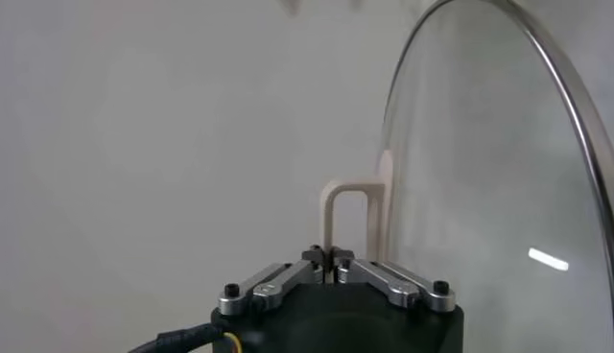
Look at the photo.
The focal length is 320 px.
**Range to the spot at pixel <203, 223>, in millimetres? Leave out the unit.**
640

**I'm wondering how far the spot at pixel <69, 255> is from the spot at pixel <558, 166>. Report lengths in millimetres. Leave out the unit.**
832

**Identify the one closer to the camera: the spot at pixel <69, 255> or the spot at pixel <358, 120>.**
spot at pixel <358, 120>

